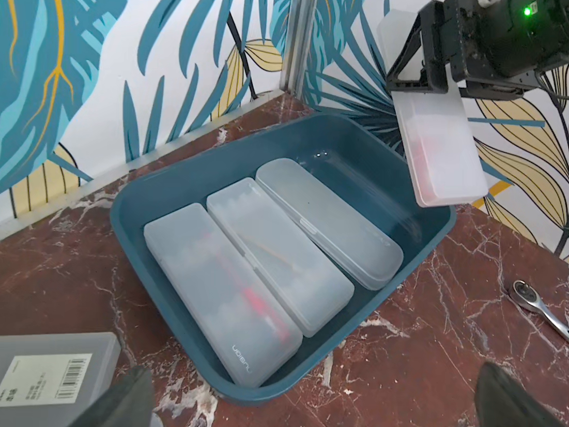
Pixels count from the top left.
* **the labelled frosted case at x=304, y=279 forward offset from the fingertips along the tool axis:** 226 millimetres
* **TCP lateral offset to the labelled frosted case at x=304, y=279:** 8 millimetres to the left
